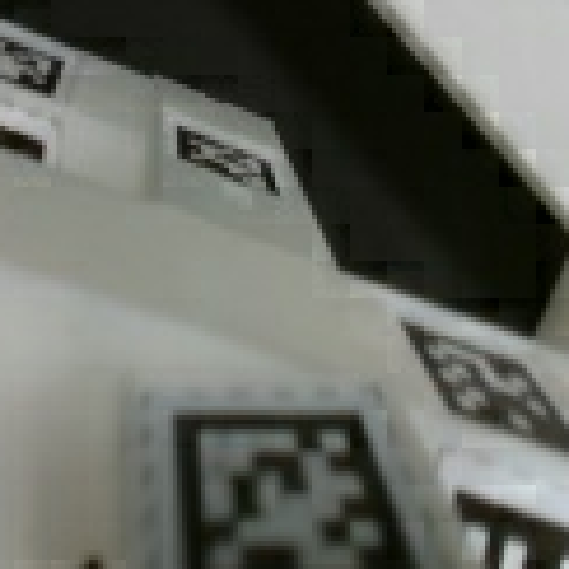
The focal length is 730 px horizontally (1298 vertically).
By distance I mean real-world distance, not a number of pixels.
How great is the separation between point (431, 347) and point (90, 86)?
0.081 meters

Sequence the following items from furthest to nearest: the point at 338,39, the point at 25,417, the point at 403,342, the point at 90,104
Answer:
1. the point at 338,39
2. the point at 90,104
3. the point at 403,342
4. the point at 25,417

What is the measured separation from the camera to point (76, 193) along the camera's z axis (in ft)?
0.301

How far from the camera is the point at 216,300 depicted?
85 millimetres

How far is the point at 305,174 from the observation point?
18.3 cm

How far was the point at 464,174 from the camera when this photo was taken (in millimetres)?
190

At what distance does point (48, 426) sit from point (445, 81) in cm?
10.4

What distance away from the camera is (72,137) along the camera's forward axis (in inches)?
5.36

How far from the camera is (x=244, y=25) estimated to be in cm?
17.5

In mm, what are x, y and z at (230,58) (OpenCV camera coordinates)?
(-13, -31, 176)

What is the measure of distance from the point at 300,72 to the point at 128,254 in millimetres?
101

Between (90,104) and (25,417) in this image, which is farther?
(90,104)

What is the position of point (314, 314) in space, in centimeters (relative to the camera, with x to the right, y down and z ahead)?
(0.4, 0.2, 9.3)

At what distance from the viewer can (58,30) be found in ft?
0.555

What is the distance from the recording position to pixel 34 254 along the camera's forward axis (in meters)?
0.077

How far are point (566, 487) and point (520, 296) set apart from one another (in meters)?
0.108

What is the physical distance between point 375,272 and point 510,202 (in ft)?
0.115

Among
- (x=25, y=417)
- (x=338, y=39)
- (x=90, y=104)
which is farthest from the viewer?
(x=338, y=39)

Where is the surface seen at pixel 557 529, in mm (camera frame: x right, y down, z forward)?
(33, 17, 94)

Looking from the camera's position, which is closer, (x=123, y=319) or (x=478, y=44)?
(x=123, y=319)

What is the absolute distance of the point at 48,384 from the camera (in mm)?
75

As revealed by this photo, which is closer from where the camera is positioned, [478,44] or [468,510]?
[468,510]
